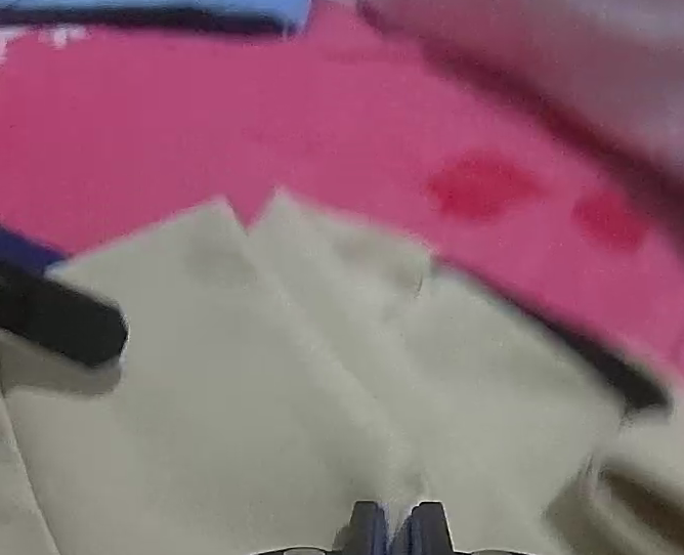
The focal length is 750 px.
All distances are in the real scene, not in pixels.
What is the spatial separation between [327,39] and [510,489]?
13.27 inches

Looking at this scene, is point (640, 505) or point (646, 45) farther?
point (646, 45)

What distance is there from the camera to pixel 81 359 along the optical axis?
0.672 ft

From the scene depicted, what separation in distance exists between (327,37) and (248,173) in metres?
0.166

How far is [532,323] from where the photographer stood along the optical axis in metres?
0.283

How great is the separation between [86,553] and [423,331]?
14.2cm

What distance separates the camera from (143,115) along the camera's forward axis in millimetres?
380

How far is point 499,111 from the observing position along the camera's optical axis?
44.7 centimetres

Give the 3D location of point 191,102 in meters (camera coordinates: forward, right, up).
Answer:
(0.395, -0.080, 0.093)

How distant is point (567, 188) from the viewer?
40.2cm

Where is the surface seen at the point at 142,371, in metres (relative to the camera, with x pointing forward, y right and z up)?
(0.217, -0.058, -0.027)

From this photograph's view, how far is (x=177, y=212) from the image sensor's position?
327mm

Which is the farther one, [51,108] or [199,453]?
[51,108]

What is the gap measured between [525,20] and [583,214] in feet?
0.395

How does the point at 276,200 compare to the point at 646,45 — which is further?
the point at 646,45

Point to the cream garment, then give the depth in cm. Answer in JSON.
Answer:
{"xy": [222, 412], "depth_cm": 20.6}

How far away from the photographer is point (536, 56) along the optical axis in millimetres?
425

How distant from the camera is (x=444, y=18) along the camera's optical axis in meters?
0.459
